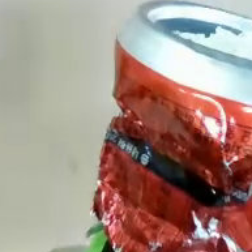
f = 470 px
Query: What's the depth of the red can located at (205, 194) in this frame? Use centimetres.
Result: 11.4 centimeters.
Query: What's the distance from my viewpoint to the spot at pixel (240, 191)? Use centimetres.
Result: 11.3 centimeters.
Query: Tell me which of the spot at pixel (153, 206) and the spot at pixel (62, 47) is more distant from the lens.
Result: The spot at pixel (62, 47).
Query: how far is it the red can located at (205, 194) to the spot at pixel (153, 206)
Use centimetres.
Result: 1.3 centimeters.
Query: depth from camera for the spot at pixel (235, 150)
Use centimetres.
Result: 10.8 centimeters.
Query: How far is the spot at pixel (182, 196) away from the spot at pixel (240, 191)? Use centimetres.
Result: 1.5 centimeters.
